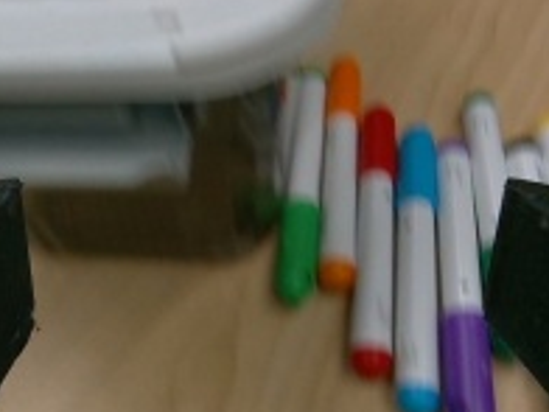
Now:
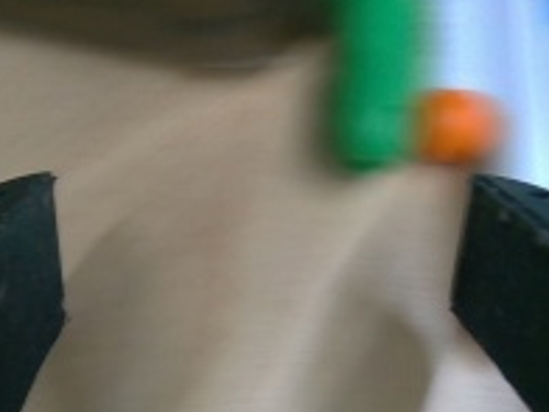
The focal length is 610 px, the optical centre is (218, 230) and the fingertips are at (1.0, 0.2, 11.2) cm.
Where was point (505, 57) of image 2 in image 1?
[359, 234]
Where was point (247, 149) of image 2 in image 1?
[243, 299]
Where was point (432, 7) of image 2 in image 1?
[324, 211]
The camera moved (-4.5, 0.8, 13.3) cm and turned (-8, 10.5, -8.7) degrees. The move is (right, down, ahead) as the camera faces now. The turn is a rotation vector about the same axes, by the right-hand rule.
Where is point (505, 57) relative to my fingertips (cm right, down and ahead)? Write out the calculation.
In image 1: (359, 234)
Lens distortion: small
Corrected for the turn = (359, 234) rotated by (8, -10.5, 8.7) degrees = (250, 162)
Parallax in x = 250 - 505 = -255 px
Pixels from centre = 250 - 218 = 32 px
Depth = (focal length · move right - pixels from centre · move ahead) / parallax = (610 · (-4.5) - 32 · 13.3) / (-255) = (-2745 - 425.6) / (-255) = -3170.6 / (-255) = 12.4 cm
Right of the camera = (x - centre x) · depth / focal length = (505 - 218) · 12.4 / 610 = 5.8 cm
Down from the camera = (y - centre y) · depth / focal length = (57 - 230) · 12.4 / 610 = -3.5 cm
Offset = (right, down, depth) - fingertips = (5.8, -3.5, 12.4) - (1.0, 0.2, 11.2) = (4.8, -3.7, 1.2) cm
Between the fingers? no
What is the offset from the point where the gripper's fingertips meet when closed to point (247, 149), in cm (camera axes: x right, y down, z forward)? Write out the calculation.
In image 1: (243, 299)
Lens distortion: small
Corrected for the turn = (243, 299) rotated by (8, -10.5, 8.7) degrees = (127, 208)
Parallax in x = 127 - 247 = -120 px
Pixels from centre = 127 - 218 = -91 px
Depth = (focal length · move right - pixels from centre · move ahead) / parallax = (610 · (-4.5) - (-91) · 13.3) / (-120) = (-2745 - (-1210.3)) / (-120) = -1534.7 / (-120) = 12.8 cm
Right of the camera = (x - centre x) · depth / focal length = (247 - 218) · 12.8 / 610 = 0.6 cm
Down from the camera = (y - centre y) · depth / focal length = (149 - 230) · 12.8 / 610 = -1.7 cm
Offset = (right, down, depth) - fingertips = (0.6, -1.7, 12.8) - (1.0, 0.2, 11.2) = (-0.4, -1.9, 1.6) cm
Between the fingers? no
